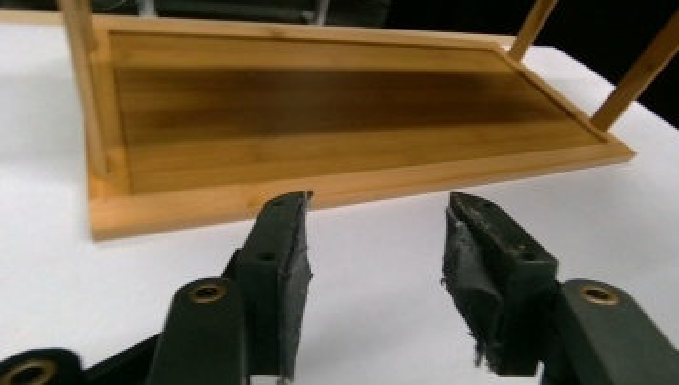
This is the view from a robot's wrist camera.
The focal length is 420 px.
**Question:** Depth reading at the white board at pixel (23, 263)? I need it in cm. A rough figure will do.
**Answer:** 19 cm

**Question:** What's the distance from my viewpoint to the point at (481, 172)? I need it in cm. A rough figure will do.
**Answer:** 31 cm

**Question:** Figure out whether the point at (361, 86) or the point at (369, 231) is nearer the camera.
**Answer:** the point at (369, 231)

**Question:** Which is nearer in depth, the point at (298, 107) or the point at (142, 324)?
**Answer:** the point at (142, 324)

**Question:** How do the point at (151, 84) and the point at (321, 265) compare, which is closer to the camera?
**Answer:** the point at (321, 265)

